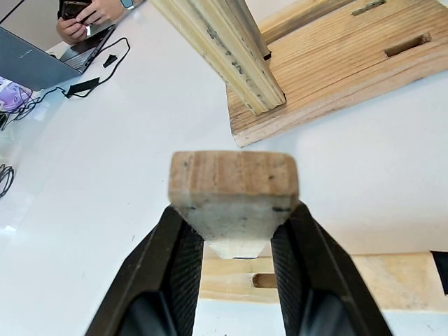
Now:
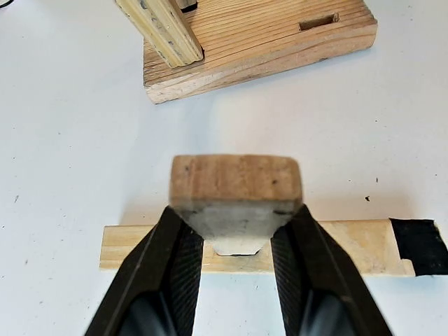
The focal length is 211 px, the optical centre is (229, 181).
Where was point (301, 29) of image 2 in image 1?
[388, 56]
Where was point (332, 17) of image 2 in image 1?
[422, 37]
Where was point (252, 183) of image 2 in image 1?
moved
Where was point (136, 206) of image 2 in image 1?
hidden
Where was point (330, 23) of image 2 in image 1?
[420, 44]
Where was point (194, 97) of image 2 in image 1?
[277, 136]
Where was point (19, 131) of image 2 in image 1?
[134, 180]
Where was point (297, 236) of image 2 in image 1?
on the gripper
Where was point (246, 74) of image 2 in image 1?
[330, 108]
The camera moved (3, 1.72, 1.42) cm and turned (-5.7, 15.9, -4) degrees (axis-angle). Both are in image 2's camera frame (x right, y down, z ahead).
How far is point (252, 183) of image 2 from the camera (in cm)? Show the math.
Same point in image 1: it moved, so can't triangulate
Depth by eye ≈ 5.7 cm
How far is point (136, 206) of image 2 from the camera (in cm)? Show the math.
Same point in image 1: hidden, so can't triangulate
Depth by eye ≈ 19.7 cm
